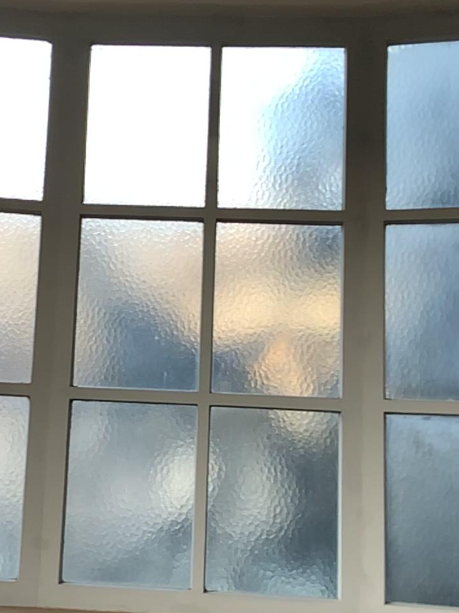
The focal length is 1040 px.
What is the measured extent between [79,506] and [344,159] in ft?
5.27

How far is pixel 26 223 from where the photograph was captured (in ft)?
12.7

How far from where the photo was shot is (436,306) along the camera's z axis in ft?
12.4

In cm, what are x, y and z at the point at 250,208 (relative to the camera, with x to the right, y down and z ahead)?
(8, -37, 389)

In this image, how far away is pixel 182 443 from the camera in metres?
3.77

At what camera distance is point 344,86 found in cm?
394

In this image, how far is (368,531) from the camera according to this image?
3.67 metres

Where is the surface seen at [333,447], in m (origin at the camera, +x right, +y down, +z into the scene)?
(0.37, 0.50, 3.74)

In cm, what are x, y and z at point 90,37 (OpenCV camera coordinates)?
(-54, -104, 396)

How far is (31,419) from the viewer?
3.75 meters

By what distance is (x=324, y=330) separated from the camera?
382 centimetres

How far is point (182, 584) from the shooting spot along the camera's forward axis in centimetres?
367

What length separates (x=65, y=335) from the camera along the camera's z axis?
12.5 ft
